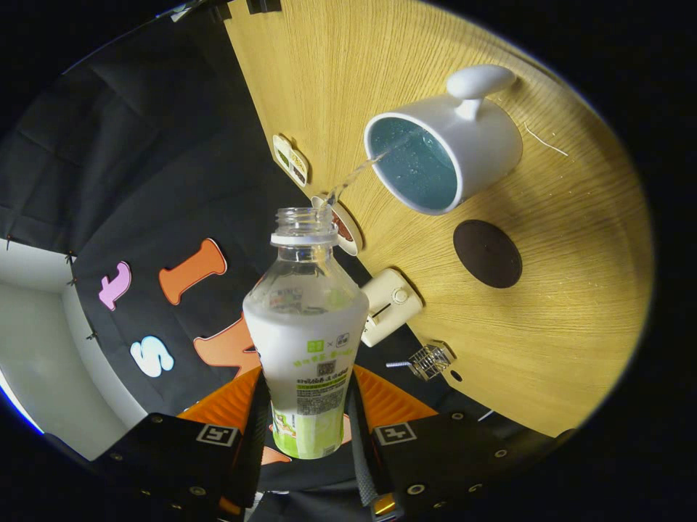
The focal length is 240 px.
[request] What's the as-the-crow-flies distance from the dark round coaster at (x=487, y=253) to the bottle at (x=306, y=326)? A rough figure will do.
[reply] The vector from the dark round coaster at (x=487, y=253) to the bottle at (x=306, y=326) has a length of 27 centimeters.
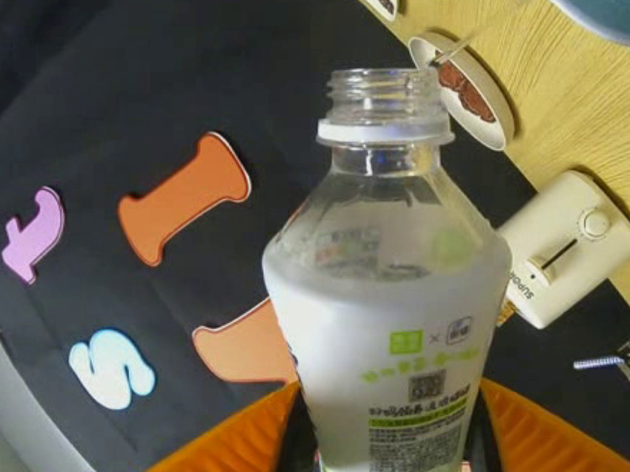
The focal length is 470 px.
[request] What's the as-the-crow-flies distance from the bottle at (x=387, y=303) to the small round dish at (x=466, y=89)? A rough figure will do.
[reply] The vector from the bottle at (x=387, y=303) to the small round dish at (x=466, y=89) has a length of 56 centimeters.
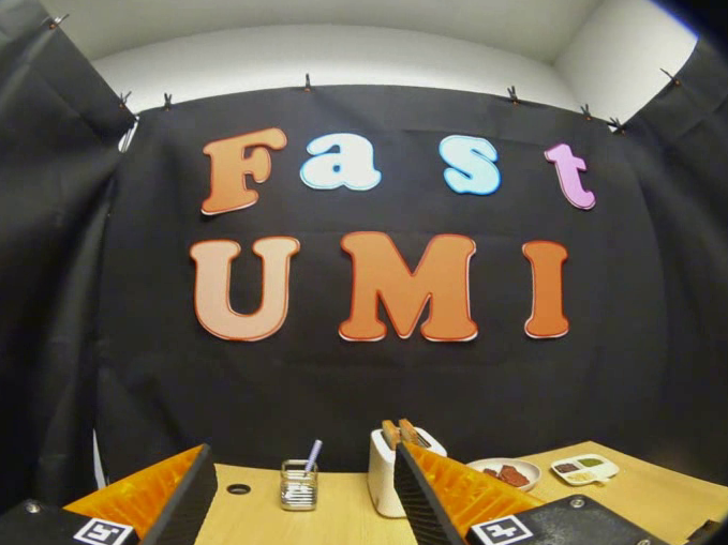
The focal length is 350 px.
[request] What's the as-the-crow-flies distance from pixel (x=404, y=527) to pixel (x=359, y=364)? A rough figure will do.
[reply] The vector from pixel (x=404, y=527) to pixel (x=359, y=364) has a length of 45 centimeters.
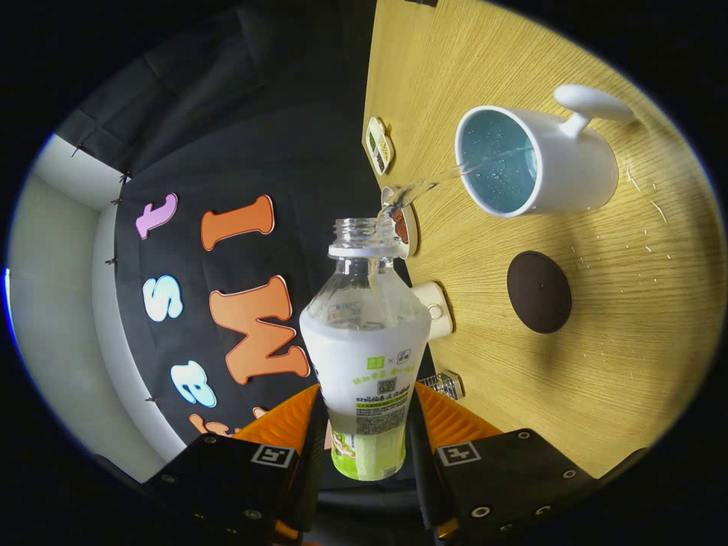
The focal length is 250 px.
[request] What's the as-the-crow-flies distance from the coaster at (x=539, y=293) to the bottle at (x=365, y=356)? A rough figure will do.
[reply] The vector from the coaster at (x=539, y=293) to the bottle at (x=365, y=356) has a length of 25 centimeters.
